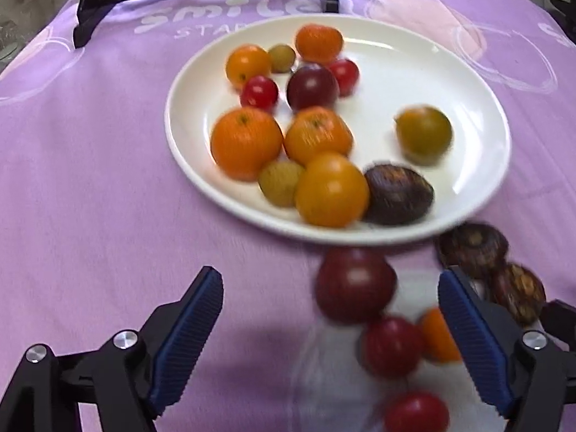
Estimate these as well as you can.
Is the dark purple tomato seen at (355, 286) thinner than 8 centimetres across?
Yes.
Judging by depth from the camera, is the white plate seen at (477, 109) closer or farther than the dark purple tomato seen at (355, 286)?
farther
Without touching the camera, which way should the white plate seen at (477, 109) be moved sideways so that it's centred horizontally in the frame?
left
Judging by depth from the camera, is the orange tomato seen at (331, 189) closer or farther than the white plate seen at (477, 109)?
closer
Which direction, right or left, would a robot push the dark purple tomato seen at (355, 286) to get it to the white plate seen at (477, 109)?
right
To get to the orange tomato seen at (331, 189), must the white plate seen at (477, 109) move right or left in the picture?
left
